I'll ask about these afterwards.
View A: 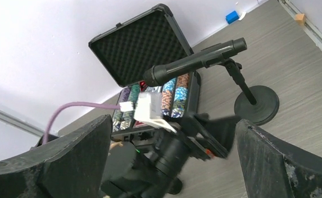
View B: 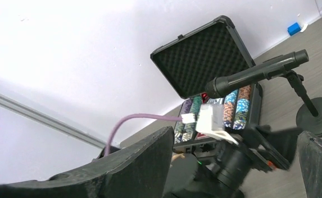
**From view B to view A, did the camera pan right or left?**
Right

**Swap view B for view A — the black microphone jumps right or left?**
Left

